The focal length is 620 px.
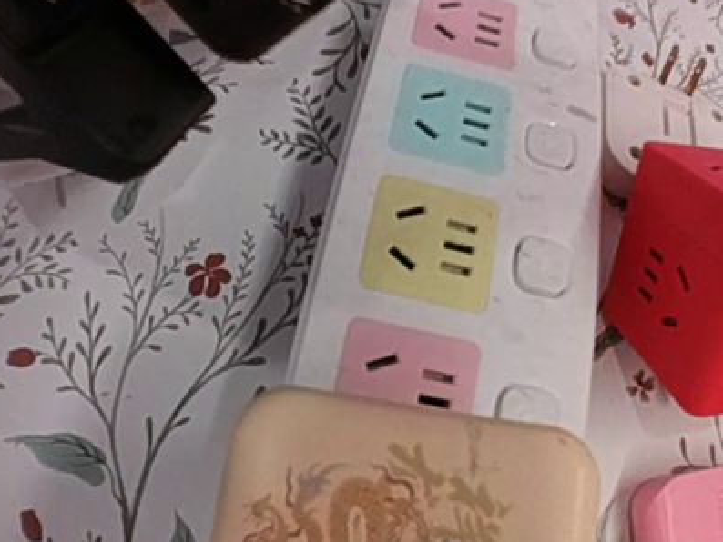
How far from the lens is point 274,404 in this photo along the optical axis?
0.274 feet

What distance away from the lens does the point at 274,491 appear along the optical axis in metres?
0.078

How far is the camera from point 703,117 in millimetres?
217

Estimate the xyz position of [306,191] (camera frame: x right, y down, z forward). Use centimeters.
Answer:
(-1.7, -2.5, 19.7)

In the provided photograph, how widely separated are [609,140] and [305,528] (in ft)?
0.582

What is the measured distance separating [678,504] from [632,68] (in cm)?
18.0

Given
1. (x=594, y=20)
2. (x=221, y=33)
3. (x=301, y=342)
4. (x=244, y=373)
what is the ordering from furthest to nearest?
(x=594, y=20)
(x=244, y=373)
(x=301, y=342)
(x=221, y=33)

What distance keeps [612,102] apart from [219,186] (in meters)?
0.142

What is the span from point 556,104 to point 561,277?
0.197 ft

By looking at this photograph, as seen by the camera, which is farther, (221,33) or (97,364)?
(97,364)

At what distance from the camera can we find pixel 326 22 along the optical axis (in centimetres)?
22.6

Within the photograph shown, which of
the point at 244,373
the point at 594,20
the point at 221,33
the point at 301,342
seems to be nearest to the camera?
the point at 221,33

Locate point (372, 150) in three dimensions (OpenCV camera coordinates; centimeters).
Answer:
(0.3, -3.4, 17.0)

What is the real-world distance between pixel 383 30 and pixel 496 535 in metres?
0.159

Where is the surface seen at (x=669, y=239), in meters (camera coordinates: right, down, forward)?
(0.083, -0.010, 0.155)

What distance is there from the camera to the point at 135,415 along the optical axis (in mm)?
164

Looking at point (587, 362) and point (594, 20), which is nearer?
point (587, 362)

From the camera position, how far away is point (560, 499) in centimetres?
8.0

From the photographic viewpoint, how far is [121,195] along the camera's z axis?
0.188 meters

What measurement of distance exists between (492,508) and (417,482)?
0.036 ft

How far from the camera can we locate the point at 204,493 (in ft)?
0.520

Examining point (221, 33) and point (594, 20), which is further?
point (594, 20)

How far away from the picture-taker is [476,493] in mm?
80
